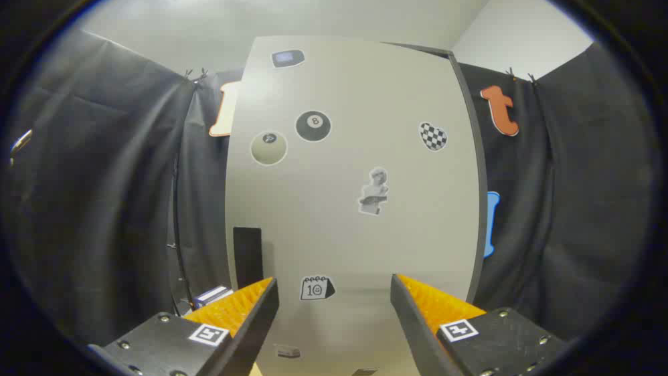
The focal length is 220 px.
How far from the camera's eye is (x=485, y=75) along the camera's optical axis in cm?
72.1

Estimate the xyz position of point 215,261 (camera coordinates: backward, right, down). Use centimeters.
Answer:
(-74.6, -47.7, 33.7)

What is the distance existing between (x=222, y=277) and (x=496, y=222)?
45.23 inches

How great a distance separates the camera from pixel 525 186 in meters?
0.686

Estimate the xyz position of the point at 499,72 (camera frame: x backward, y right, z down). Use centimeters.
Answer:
(-70.6, 82.5, -67.7)

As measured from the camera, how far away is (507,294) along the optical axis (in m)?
0.664

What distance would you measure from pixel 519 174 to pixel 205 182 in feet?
4.322

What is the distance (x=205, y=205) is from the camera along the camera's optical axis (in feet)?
2.521

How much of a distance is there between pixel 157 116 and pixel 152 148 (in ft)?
0.570

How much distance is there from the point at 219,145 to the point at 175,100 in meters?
0.398

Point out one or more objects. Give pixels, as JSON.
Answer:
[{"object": "dark rectangular handle", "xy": [247, 255]}, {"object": "tall pale grey cabinet", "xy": [351, 212]}]

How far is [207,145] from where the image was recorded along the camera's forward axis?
0.791 metres

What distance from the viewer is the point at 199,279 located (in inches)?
29.26

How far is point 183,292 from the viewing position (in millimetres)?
720

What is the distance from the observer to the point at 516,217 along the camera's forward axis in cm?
68.9
